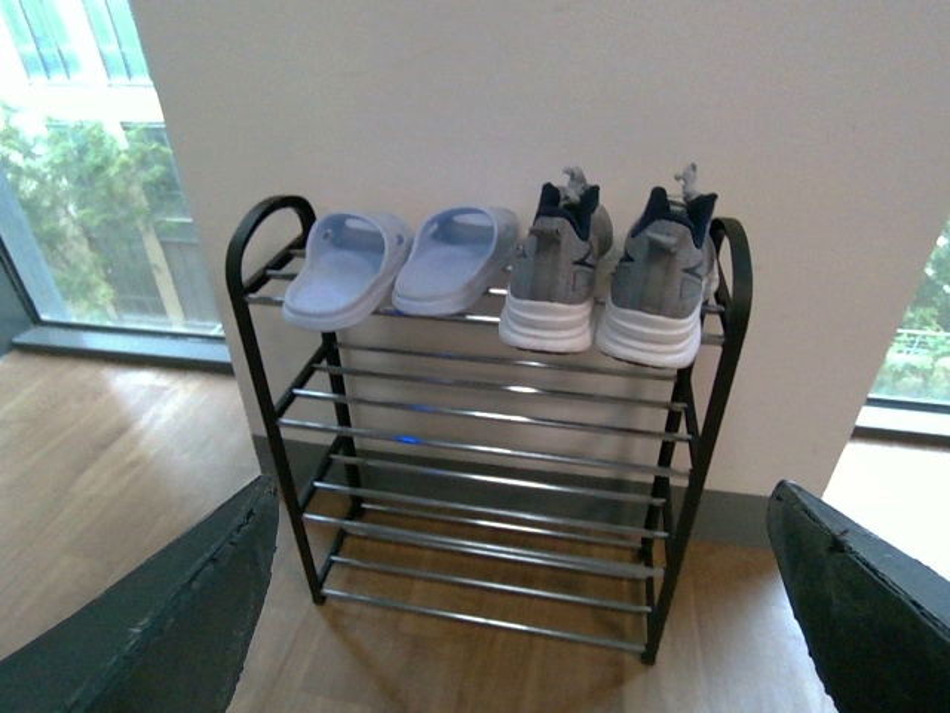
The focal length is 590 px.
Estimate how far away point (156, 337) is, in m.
1.501
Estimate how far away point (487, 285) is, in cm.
52.8
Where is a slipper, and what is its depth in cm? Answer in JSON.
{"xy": [358, 251], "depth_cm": 56.0}
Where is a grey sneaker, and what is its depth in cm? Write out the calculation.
Pixel: (549, 303)
Edge pixels: (517, 251), (595, 267)
Span in the image = √((595 - 517)² + (267 - 251)²) = 80 px
Actual span ≈ 6.4 cm
Depth = focal length · actual span / span in the image = 590 · 6.4 / 80 = 47.2 cm
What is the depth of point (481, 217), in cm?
55.3
